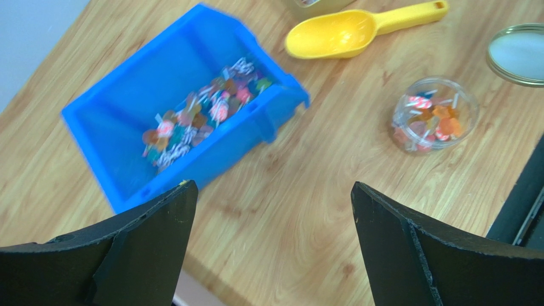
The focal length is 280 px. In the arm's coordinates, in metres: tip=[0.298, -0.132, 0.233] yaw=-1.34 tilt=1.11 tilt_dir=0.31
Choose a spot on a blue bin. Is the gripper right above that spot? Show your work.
Blue bin: at (206, 41)
Where the gripper would land: (302, 208)
Offset right in the picture ≈ -0.113 m
Offset up in the picture ≈ 0.206 m
Picture right, in the arm's axes = (cos(yaw), sin(yaw)) = (cos(-1.34), sin(-1.34)) = (0.229, -0.973)
Picture up, in the arm's axes = (-sin(yaw), cos(yaw)) = (0.973, 0.229)
Move = offset right · picture right + offset up · picture up = -0.113 · (0.229, -0.973) + 0.206 · (0.973, 0.229) = (0.175, 0.157) m
Goal = tip + move = (0.298, -0.132) + (0.175, 0.157) = (0.473, 0.025) m
Length of the move = √(0.175² + 0.157²) = 0.235 m
Lined up (within 0.02 m)? 0.235 ≥ 0.02, so no
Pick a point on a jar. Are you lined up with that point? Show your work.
Jar: at (437, 109)
Where the gripper would land: (302, 208)
Offset right in the picture ≈ 0.165 m
Offset up in the picture ≈ 0.113 m
Picture right, in the arm's axes = (cos(yaw), sin(yaw)) = (cos(-1.34), sin(-1.34)) = (0.229, -0.973)
Picture up, in the arm's axes = (-sin(yaw), cos(yaw)) = (0.973, 0.229)
Move = offset right · picture right + offset up · picture up = 0.165 · (0.229, -0.973) + 0.113 · (0.973, 0.229) = (0.148, -0.135) m
Goal = tip + move = (0.298, -0.132) + (0.148, -0.135) = (0.446, -0.267) m
Length of the move = √(0.148² + (-0.135)²) = 0.200 m
Lined up (within 0.02 m)? 0.200 ≥ 0.02, so no
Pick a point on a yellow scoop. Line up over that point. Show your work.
Yellow scoop: at (335, 35)
Where the gripper would land: (302, 208)
Offset right in the picture ≈ 0.051 m
Offset up in the picture ≈ 0.235 m
Picture right, in the arm's axes = (cos(yaw), sin(yaw)) = (cos(-1.34), sin(-1.34)) = (0.229, -0.973)
Picture up, in the arm's axes = (-sin(yaw), cos(yaw)) = (0.973, 0.229)
Move = offset right · picture right + offset up · picture up = 0.051 · (0.229, -0.973) + 0.235 · (0.973, 0.229) = (0.240, 0.004) m
Goal = tip + move = (0.298, -0.132) + (0.240, 0.004) = (0.538, -0.128) m
Length of the move = √(0.240² + 0.004²) = 0.240 m
Lined up before the move (within 0.02 m)? 0.240 ≥ 0.02, so no
